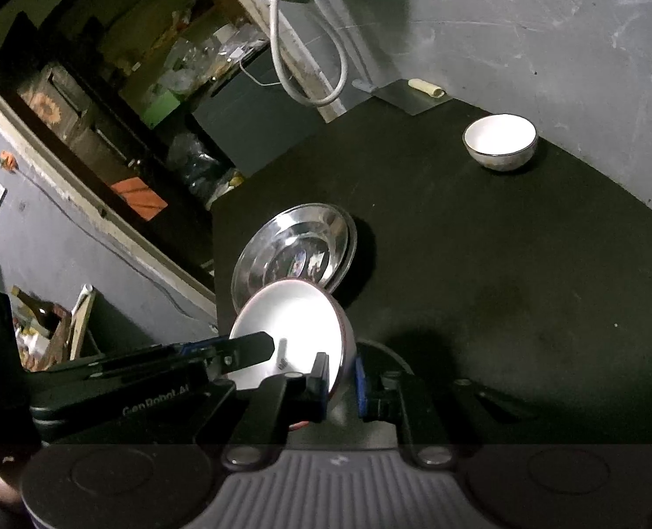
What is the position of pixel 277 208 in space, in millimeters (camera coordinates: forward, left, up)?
(507, 77, 89)

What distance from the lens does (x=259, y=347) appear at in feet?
0.60

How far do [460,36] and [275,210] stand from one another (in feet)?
1.24

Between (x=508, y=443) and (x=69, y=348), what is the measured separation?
1087 mm

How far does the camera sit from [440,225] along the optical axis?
0.32 metres

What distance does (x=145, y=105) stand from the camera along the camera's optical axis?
1.62 metres

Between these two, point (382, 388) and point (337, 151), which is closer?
point (382, 388)

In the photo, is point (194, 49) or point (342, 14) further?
point (194, 49)

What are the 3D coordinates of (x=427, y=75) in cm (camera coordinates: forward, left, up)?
(48.4, -17.2, 33.4)

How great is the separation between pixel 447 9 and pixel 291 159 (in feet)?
1.25

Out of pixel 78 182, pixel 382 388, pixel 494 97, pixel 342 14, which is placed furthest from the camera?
pixel 78 182

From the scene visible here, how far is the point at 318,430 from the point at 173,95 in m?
1.95

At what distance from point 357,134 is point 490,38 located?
285mm

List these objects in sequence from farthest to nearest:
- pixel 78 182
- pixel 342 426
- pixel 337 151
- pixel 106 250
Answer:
pixel 106 250 > pixel 78 182 > pixel 337 151 > pixel 342 426

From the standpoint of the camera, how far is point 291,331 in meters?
0.19

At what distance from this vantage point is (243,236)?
509 millimetres

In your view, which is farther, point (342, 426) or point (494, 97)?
point (494, 97)

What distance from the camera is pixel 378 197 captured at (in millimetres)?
392

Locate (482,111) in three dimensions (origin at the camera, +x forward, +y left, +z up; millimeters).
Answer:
(395, -222, 225)

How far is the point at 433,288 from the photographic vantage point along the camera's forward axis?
280 mm

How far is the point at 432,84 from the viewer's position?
1.600ft

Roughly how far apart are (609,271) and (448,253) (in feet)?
0.51

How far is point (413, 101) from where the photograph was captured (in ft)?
1.63
